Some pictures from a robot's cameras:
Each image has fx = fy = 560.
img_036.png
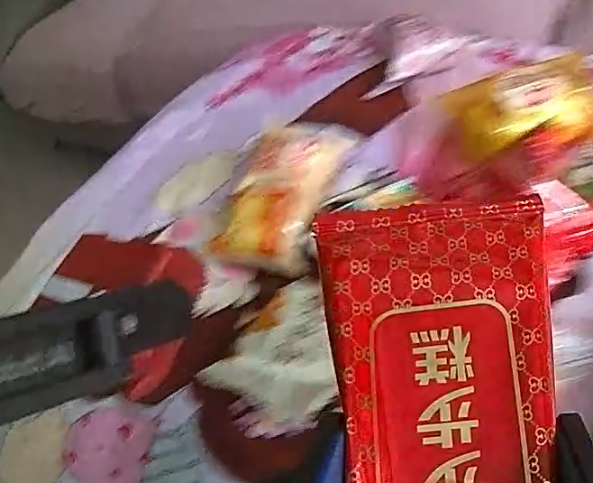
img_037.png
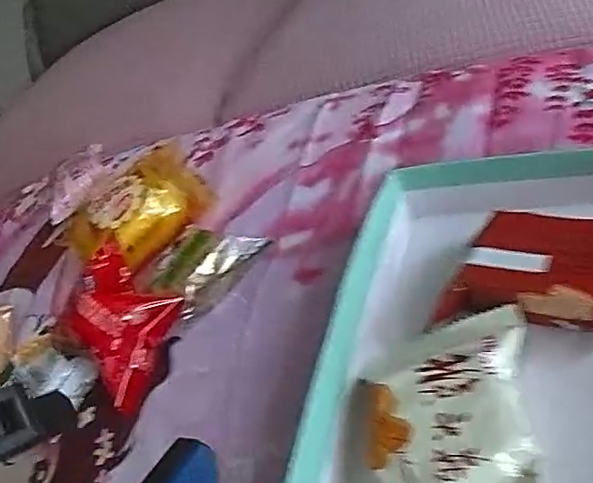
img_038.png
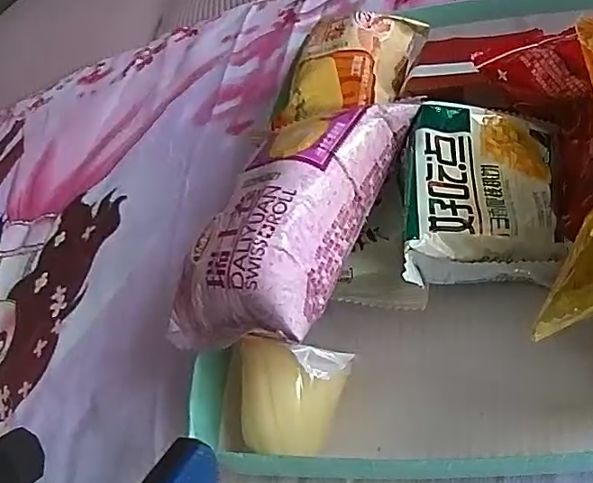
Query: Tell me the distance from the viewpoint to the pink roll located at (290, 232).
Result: about 0.162 m
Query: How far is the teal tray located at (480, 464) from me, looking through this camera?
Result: about 0.143 m
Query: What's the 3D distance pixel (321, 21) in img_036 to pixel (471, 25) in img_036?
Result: about 0.194 m
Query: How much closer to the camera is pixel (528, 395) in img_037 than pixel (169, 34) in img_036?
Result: 0.683 m
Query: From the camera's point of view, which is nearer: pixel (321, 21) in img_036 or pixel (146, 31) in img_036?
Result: pixel (321, 21) in img_036
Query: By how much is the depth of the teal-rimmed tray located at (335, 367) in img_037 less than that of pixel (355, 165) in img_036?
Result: 0.148 m
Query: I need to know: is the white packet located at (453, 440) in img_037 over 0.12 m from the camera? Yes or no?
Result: yes
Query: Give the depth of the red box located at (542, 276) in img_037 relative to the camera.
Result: about 0.187 m
